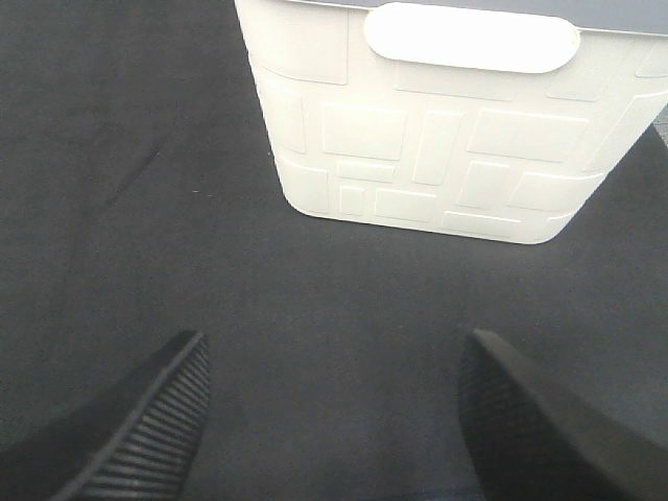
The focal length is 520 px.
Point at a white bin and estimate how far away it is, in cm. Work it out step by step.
Location: (442, 119)
Edge pixels: (266, 121), (650, 121)
Size in pixels = 650 − 266 = 384 px
True size ≈ 20.5 cm
Depth = focal length × true size ÷ size in pixels = 520 × 20.5 ÷ 384 = 27.8 cm
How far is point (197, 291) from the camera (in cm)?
36.0
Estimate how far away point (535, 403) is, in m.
0.084
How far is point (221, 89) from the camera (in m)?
0.473
